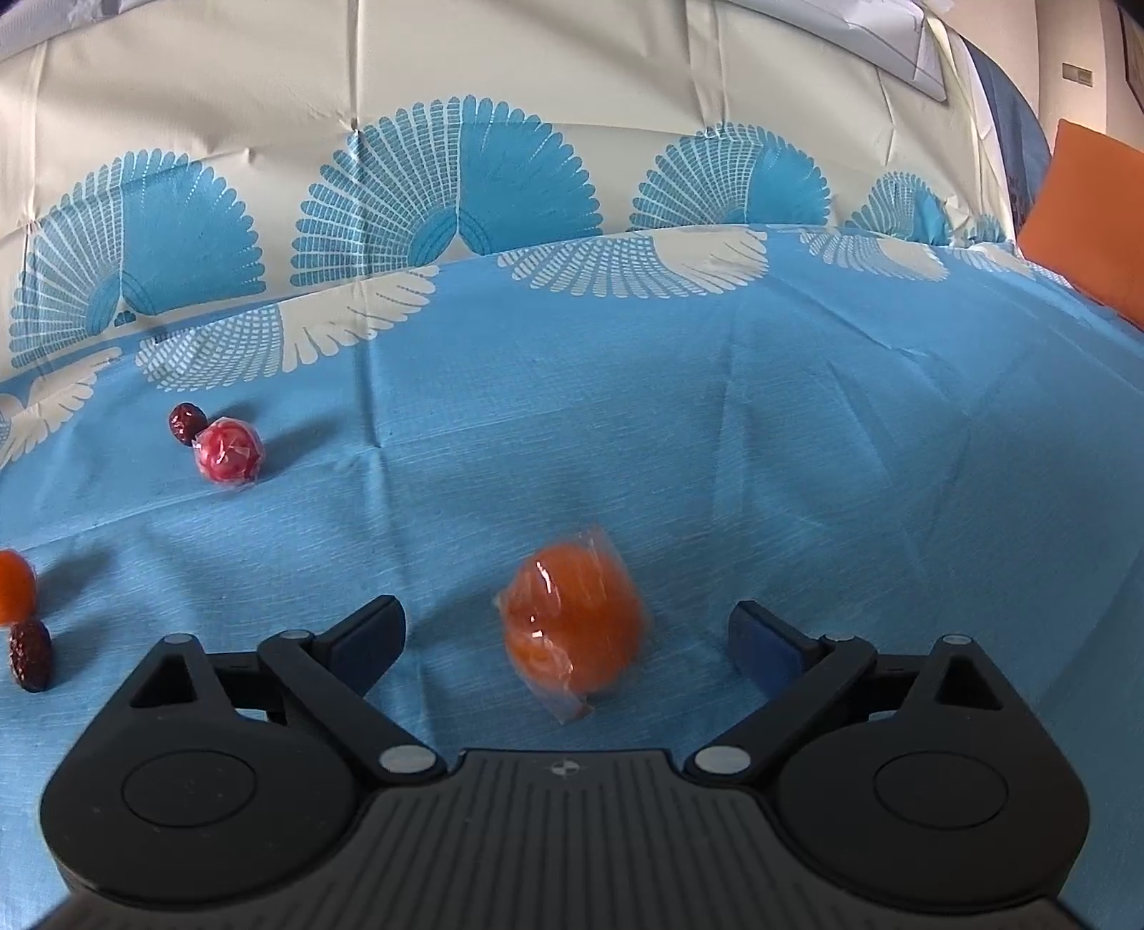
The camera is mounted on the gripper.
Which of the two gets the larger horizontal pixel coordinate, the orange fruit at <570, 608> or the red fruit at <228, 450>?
the orange fruit
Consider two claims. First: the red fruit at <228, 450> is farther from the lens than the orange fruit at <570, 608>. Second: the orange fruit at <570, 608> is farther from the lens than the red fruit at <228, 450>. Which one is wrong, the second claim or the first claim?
the second claim
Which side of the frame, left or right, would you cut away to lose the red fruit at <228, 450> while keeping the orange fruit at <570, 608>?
left
